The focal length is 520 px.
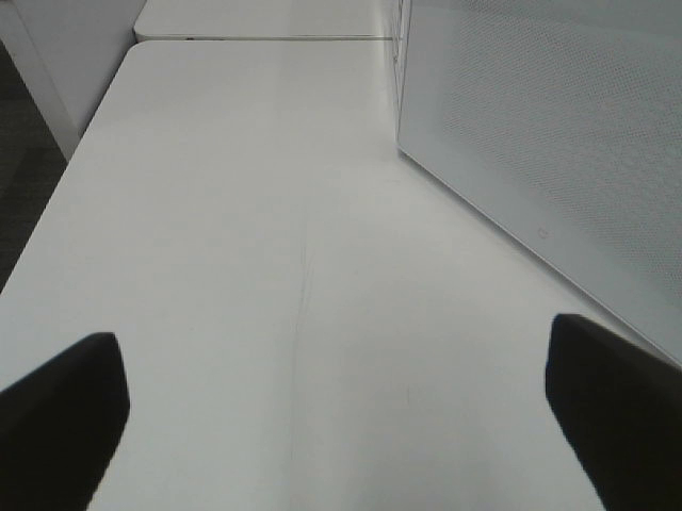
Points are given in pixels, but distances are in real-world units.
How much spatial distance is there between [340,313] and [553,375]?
12.21 inches

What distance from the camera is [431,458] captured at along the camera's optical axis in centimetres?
34.9

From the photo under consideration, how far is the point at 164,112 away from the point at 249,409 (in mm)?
377

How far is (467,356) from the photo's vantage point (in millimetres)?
398

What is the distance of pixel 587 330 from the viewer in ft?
0.35

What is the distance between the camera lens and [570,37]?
33.4 centimetres

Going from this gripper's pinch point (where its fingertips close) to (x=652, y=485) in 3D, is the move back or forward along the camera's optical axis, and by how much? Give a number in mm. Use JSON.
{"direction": "back", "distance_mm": 34}

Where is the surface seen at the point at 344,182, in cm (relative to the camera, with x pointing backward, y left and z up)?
(-52.6, -0.6, 5.0)

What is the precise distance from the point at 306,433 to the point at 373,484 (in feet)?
0.18

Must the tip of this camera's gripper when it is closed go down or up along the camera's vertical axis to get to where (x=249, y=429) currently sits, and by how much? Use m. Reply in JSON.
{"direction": "down", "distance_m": 0.104}

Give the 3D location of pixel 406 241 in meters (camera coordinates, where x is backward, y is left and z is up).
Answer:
(-0.474, -0.061, -0.008)

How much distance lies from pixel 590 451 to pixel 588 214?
1.030 ft

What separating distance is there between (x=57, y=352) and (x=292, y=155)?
28.2 cm

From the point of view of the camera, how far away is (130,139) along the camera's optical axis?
574mm

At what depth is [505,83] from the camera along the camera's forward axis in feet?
1.29

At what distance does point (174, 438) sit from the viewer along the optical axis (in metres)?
0.36

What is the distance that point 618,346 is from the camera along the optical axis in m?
0.10

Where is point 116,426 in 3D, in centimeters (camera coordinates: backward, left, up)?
(-11.6, 4.8, -4.2)

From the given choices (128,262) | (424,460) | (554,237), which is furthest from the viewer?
(128,262)

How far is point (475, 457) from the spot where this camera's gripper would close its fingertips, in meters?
0.27

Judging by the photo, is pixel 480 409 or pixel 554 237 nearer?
pixel 480 409

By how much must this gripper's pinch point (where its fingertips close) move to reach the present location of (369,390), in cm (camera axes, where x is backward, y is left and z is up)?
(-26.0, -2.2, -8.3)

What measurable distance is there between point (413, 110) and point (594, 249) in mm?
204

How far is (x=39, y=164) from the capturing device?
5.420 ft

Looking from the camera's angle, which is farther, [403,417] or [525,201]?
[525,201]

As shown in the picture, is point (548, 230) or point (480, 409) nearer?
point (480, 409)

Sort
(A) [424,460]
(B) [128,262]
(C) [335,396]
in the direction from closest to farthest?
1. (A) [424,460]
2. (C) [335,396]
3. (B) [128,262]
